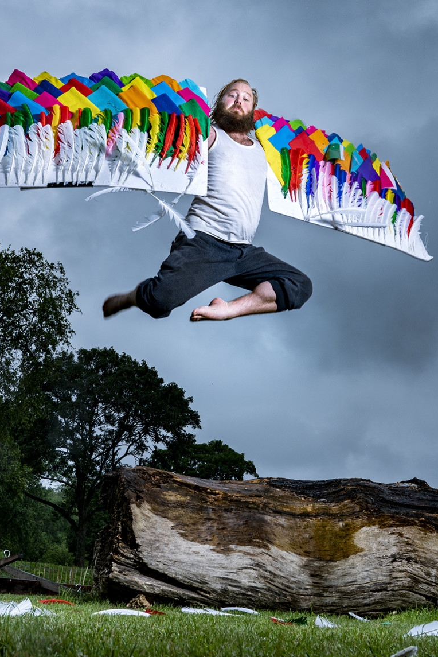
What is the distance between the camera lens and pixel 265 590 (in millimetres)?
4953

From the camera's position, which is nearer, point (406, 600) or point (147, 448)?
point (406, 600)

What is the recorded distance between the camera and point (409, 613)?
202 inches

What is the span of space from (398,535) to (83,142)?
4.61 metres

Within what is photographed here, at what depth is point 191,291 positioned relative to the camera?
12.3 ft

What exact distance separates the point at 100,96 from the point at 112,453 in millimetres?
14876

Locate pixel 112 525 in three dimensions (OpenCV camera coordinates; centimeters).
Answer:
(-103, 189, 519)

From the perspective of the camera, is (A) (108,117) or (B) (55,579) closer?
(A) (108,117)

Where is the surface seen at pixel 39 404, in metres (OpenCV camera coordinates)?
(-4.56, 1.92, 13.46)

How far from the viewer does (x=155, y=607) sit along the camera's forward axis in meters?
4.58

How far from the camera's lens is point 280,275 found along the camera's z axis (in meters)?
4.08

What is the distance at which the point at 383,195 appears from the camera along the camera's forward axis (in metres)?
5.06

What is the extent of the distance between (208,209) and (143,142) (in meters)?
0.71

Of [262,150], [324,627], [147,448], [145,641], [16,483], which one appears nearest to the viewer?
[145,641]

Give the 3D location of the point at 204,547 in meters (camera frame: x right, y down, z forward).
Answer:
(-0.14, 1.98, 4.95)

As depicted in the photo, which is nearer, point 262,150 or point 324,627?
point 324,627

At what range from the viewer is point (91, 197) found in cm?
372

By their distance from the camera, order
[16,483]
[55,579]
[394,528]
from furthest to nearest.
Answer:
[16,483] > [55,579] > [394,528]

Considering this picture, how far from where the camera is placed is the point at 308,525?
5.29 meters

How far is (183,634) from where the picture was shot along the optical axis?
218cm

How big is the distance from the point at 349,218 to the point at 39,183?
8.84 feet

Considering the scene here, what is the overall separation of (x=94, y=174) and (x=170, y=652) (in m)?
3.11

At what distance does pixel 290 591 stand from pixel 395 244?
3.35m
